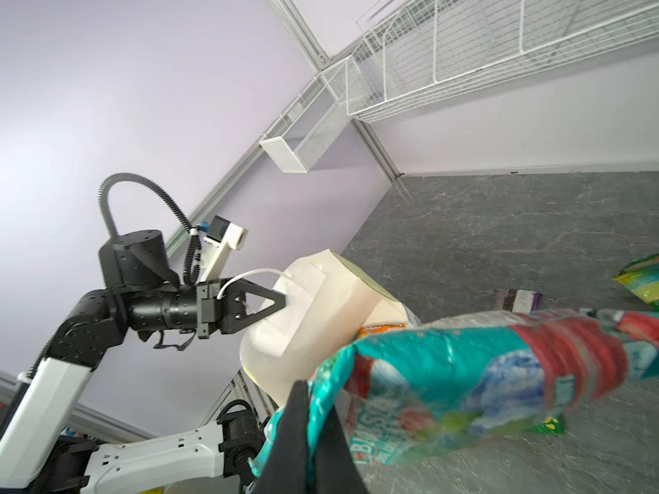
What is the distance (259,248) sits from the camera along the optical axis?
77.5 cm

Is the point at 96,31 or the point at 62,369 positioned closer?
the point at 62,369

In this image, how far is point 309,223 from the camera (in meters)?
0.84

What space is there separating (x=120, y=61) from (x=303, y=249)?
0.61 m

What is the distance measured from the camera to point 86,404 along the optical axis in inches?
24.75

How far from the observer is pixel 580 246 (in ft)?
1.55

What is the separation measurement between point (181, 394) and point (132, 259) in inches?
22.95

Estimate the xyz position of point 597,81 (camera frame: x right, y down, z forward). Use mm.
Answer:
(416, -243, 460)

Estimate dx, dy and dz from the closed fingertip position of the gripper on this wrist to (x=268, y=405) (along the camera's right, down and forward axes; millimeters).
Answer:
(-140, 309, 575)

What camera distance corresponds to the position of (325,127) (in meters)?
0.64

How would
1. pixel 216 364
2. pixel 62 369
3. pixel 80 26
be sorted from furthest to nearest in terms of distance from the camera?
pixel 216 364 → pixel 80 26 → pixel 62 369

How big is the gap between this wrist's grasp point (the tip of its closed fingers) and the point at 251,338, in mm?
296

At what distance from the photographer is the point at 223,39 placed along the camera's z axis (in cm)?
64.3

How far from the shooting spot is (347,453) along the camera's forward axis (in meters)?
0.07

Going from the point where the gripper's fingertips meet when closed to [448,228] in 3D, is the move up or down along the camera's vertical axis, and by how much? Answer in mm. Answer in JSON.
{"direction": "up", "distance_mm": 88}

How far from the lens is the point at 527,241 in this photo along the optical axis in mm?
529

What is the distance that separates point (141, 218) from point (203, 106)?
0.958 feet

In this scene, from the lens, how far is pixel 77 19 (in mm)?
505

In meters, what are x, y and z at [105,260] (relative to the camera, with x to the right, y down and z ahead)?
(-0.273, 0.015, 0.316)

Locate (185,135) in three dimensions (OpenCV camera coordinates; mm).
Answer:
(-349, -252, 635)

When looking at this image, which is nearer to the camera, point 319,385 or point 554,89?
point 319,385

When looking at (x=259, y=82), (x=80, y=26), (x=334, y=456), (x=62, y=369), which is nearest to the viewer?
(x=334, y=456)

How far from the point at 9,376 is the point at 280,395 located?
25.22 inches

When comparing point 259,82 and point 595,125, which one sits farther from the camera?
point 259,82

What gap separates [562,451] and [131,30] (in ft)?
3.20

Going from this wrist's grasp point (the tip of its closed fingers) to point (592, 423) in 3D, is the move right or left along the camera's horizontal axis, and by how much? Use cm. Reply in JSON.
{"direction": "right", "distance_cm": 30.6}

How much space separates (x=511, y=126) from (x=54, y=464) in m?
0.93
